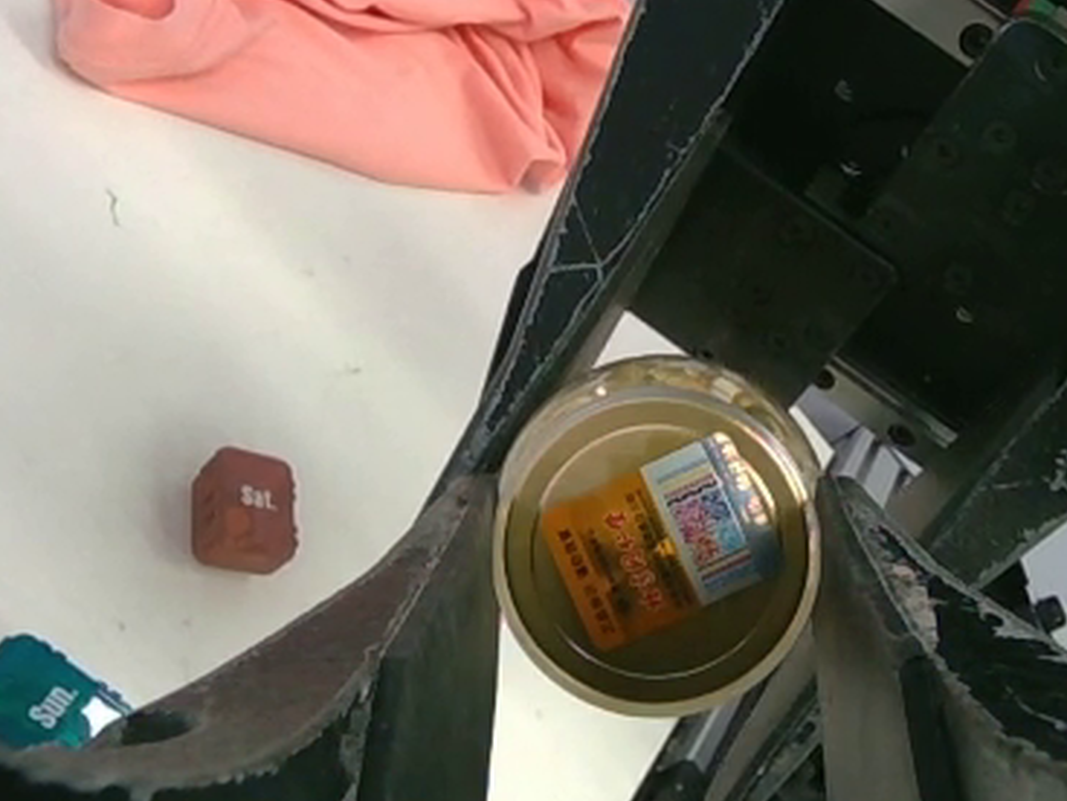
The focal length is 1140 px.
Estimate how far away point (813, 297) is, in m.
0.196
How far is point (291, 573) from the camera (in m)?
0.394
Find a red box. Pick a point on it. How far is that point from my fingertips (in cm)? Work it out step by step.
Where the fingertips would meet: at (657, 501), depth ≈ 14.9 cm
Red box: at (245, 509), depth ≈ 36.7 cm
Forward = object depth - fingertip depth = 36.7 - 14.9 = 21.8 cm
Right of the fingertips ≈ -13.8 cm
Down from the fingertips ≈ 3.1 cm
Total distance = √(forward² + right² + down²) = √(21.8² + (-13.8)² + 3.1²) = 26.0 cm
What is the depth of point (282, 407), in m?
0.433
